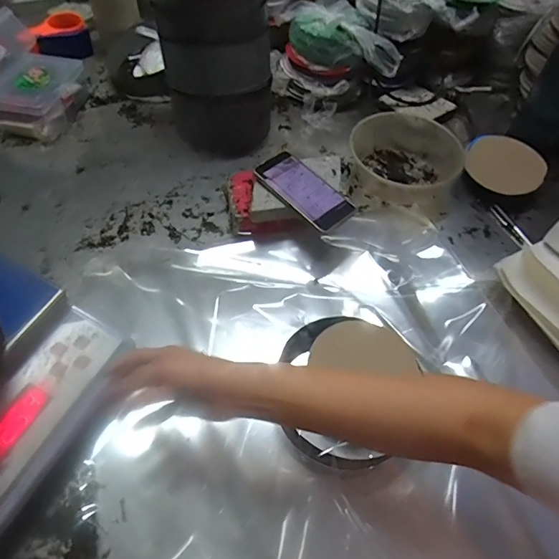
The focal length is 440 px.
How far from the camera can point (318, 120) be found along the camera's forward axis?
95.1 centimetres

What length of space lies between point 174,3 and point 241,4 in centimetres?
10.3

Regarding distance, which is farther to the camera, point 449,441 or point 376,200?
point 376,200

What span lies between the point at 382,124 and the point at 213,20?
0.386 metres

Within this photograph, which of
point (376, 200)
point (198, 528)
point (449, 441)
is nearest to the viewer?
point (449, 441)

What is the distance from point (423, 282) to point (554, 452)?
409mm

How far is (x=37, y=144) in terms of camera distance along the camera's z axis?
0.845 m

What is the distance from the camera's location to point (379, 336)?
569mm

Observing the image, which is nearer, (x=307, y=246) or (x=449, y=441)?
(x=449, y=441)

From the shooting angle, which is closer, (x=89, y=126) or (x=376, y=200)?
(x=376, y=200)

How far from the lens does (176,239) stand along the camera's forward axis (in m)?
0.727

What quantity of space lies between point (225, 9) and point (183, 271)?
41.2 cm

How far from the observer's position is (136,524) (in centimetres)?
48.7

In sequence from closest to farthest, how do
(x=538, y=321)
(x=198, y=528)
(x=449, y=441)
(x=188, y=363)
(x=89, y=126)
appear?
(x=449, y=441), (x=188, y=363), (x=198, y=528), (x=538, y=321), (x=89, y=126)

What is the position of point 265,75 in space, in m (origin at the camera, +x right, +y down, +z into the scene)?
(-0.026, -0.374, 0.806)

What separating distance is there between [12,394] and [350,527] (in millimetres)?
410

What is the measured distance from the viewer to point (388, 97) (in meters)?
0.931

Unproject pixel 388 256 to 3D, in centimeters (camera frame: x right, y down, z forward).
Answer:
(17.9, -3.8, 71.8)

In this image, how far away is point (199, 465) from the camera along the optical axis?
52.6 centimetres

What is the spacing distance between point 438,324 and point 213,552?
0.423 m

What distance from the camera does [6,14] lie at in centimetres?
87.6

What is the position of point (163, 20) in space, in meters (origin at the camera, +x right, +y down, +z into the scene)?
(-0.194, -0.432, 0.732)

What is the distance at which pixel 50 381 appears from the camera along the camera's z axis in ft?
1.653
